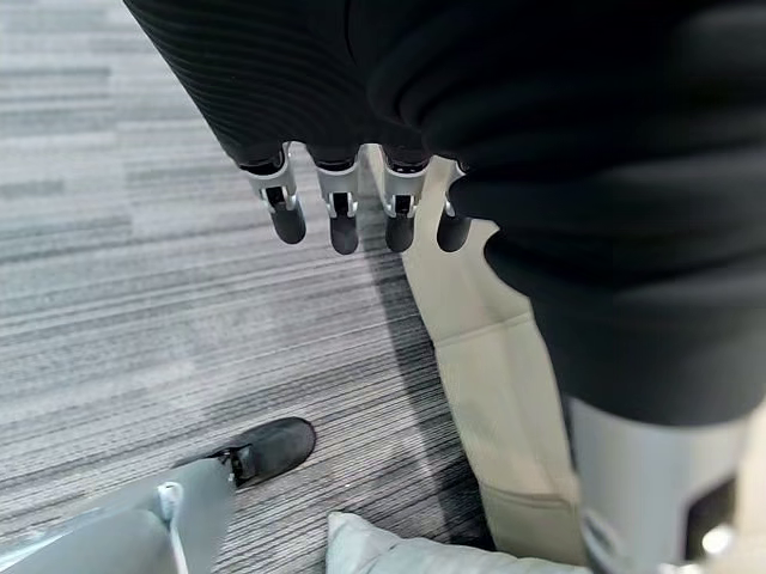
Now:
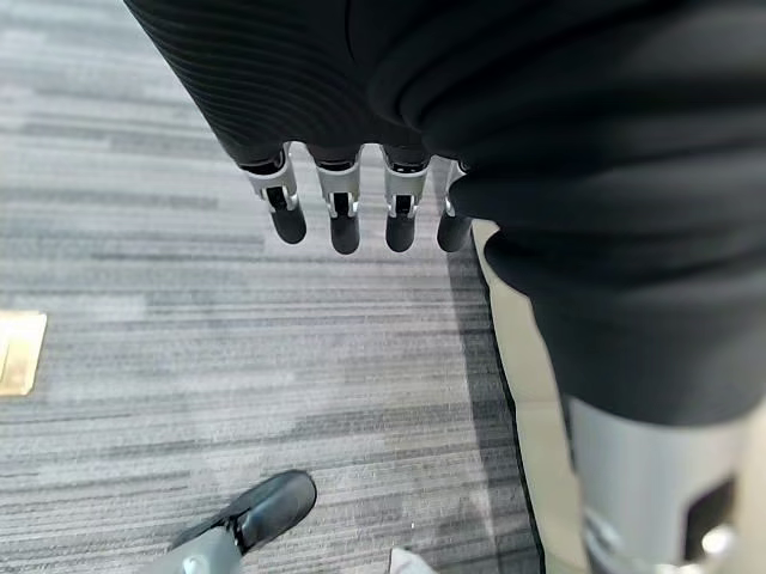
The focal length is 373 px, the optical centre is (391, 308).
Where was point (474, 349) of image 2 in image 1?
[392, 297]
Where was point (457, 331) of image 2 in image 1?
[372, 283]
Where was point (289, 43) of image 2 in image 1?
on the gripper
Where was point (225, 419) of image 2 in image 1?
[118, 427]
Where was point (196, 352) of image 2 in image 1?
[67, 360]
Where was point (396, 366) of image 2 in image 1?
[309, 332]
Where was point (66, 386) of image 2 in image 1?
out of view
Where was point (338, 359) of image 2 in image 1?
[243, 337]
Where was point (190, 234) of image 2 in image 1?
[34, 226]
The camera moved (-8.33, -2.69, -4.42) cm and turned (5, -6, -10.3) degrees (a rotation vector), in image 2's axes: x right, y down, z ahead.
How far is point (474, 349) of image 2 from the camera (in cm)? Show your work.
Same point in image 1: (392, 297)
Lens distortion: small
Without the rotation = (392, 297) rotated by (-5, 6, 10.3) degrees = (430, 333)
Disparity in x = 430 − 474 = -44 px
Pixels from centre = 430 − 391 = 39 px
Depth = (focal length × move right − pixels from centre × move ahead) / disparity = (373 × (-8.33) − 39 × (-4.42)) / (-44) = (-3107.09 − (-172.38)) / (-44) = -2934.71 / (-44) = 66.7 cm
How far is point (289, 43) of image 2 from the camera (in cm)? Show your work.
Same point in image 1: it moves with the camera, so can't triangulate
Estimated depth ≈ 6.8 cm
